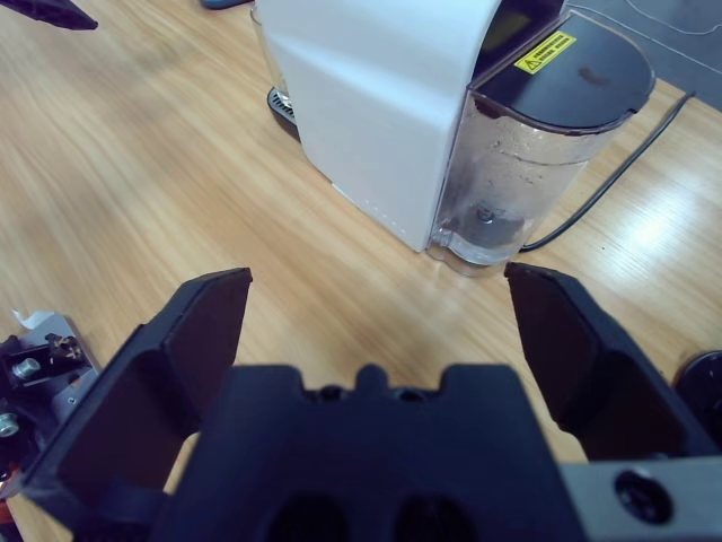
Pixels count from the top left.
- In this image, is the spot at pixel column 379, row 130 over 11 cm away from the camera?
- Yes
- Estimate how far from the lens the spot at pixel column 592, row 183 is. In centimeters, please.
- 35.4 cm
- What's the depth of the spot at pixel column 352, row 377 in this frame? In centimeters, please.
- 27.6 cm
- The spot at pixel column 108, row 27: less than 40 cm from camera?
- No
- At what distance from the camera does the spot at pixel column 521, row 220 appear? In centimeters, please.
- 23.2 cm
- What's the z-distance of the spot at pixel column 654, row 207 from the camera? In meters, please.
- 0.341 m
